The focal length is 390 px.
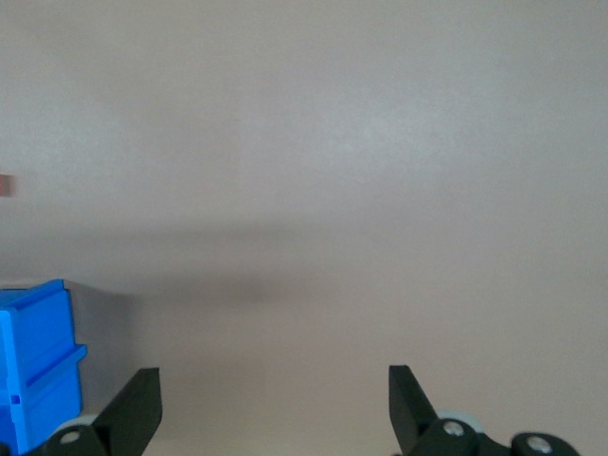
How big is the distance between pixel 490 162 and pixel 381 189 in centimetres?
17.0

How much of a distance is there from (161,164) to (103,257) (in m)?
0.183

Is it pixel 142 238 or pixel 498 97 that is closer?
pixel 498 97

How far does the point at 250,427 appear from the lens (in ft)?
2.189

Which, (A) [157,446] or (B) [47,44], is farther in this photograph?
(A) [157,446]

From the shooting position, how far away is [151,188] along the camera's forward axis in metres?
0.613

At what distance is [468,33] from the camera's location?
0.565 m

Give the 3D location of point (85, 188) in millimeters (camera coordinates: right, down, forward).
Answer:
(-351, -63, 616)

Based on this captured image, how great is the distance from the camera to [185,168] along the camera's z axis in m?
0.607

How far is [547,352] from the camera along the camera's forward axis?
0.631 metres

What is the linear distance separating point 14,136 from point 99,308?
0.305 m

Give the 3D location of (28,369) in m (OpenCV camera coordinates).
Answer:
(-0.384, 0.197, 0.530)

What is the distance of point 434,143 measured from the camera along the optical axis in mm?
590

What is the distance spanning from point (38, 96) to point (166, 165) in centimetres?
22.6

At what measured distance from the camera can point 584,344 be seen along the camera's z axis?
627 millimetres

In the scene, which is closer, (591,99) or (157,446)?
(591,99)

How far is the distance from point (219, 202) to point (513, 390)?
0.575m

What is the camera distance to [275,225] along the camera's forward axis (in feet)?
2.021

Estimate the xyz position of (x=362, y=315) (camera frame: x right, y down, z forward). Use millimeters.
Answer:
(95, 142, 633)

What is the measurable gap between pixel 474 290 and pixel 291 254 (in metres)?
0.298

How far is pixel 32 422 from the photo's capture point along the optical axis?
52.5 cm
